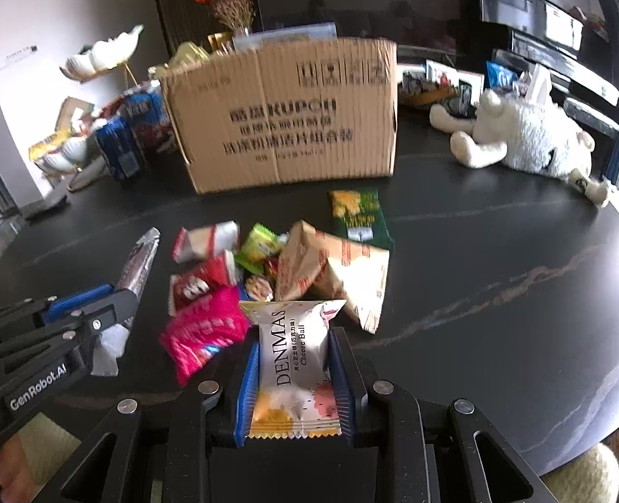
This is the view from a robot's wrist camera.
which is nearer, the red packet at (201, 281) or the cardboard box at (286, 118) the red packet
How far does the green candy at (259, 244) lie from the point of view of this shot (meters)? 0.230 metres
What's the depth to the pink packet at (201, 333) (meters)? 0.153 metres
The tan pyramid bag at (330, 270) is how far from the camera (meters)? 0.173 metres
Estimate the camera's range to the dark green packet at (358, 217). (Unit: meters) 0.241 metres
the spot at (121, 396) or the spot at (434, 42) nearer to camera the spot at (121, 396)
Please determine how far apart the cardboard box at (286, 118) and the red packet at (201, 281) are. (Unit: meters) 0.171 metres
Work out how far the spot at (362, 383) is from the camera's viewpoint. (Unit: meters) 0.079 metres
